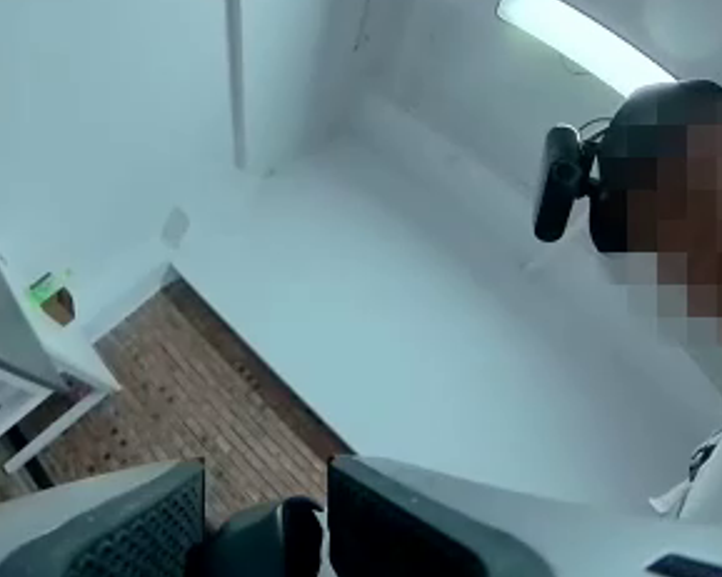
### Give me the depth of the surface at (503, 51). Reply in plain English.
The z-distance from the camera to the surface at (503, 51) is 1.78 m.

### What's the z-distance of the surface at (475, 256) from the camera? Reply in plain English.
The camera sees the surface at (475, 256) at a depth of 2.46 m.

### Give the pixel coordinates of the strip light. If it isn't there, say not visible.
(570, 33)

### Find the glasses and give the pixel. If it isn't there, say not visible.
not visible

